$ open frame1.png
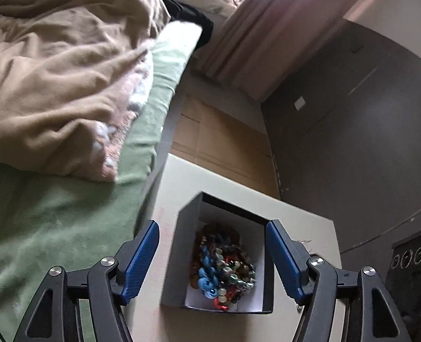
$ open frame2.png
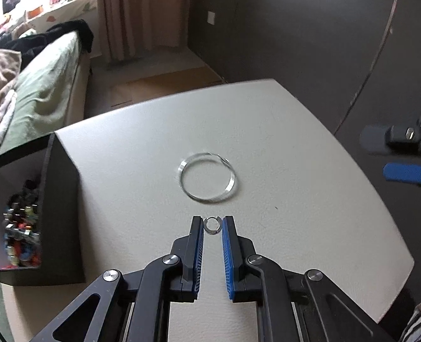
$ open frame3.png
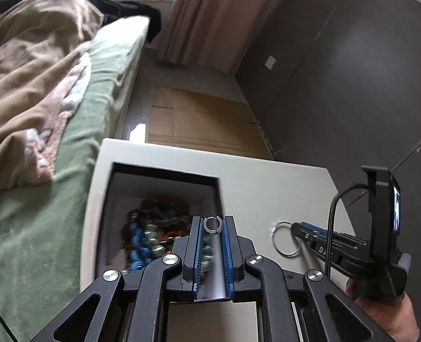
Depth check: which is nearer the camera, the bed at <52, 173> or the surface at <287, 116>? the bed at <52, 173>
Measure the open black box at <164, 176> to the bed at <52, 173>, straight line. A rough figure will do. 15cm
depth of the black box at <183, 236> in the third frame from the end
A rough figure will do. 18cm
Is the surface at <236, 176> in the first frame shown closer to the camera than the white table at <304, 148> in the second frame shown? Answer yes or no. no
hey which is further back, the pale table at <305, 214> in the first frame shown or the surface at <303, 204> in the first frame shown the surface at <303, 204> in the first frame shown
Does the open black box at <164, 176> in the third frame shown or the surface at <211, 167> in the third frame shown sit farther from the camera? the surface at <211, 167> in the third frame shown
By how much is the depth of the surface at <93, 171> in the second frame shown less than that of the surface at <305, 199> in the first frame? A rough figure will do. 75cm
